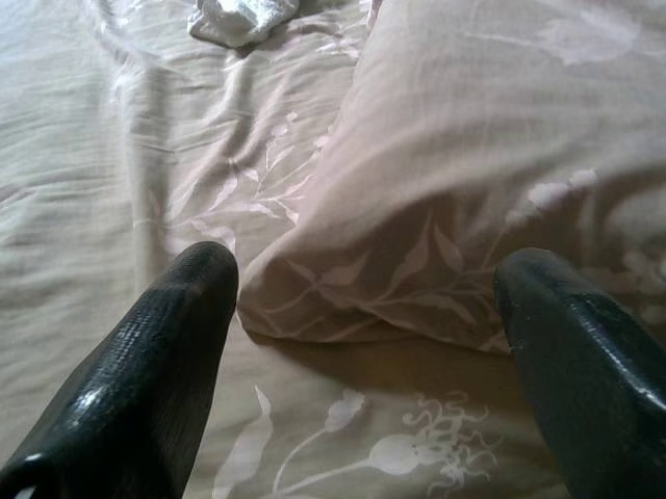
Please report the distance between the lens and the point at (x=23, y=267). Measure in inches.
It's about 12.5 inches away.
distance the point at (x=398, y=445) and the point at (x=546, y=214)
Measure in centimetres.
My estimate is 14.4 centimetres.
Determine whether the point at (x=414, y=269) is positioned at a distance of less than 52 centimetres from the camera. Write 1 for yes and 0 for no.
1
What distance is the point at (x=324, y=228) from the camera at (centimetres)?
It's roughly 21.3 centimetres from the lens.
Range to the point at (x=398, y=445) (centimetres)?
22.9 centimetres or so.
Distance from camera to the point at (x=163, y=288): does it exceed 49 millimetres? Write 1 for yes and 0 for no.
1
